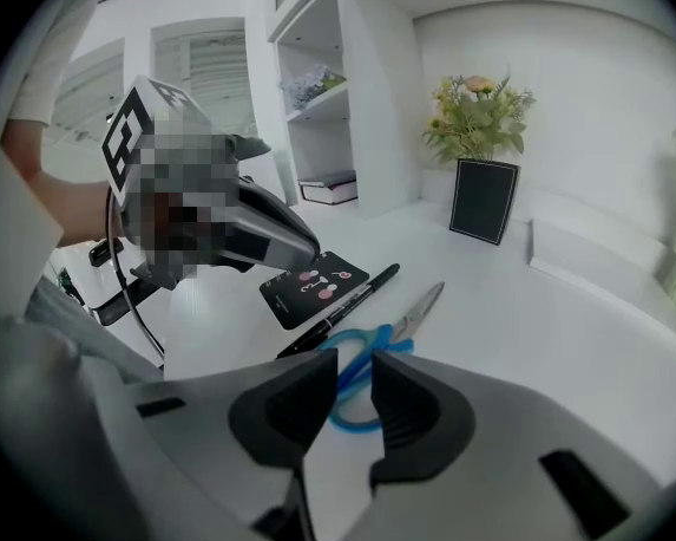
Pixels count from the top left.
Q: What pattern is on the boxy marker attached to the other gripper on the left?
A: Black and white square pattern
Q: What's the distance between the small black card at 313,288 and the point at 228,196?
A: About 11.3 cm.
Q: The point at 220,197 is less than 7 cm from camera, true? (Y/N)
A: N.
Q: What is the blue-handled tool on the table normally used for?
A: Cutting things
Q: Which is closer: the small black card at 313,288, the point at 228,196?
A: The point at 228,196.
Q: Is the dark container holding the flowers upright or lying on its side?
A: Upright
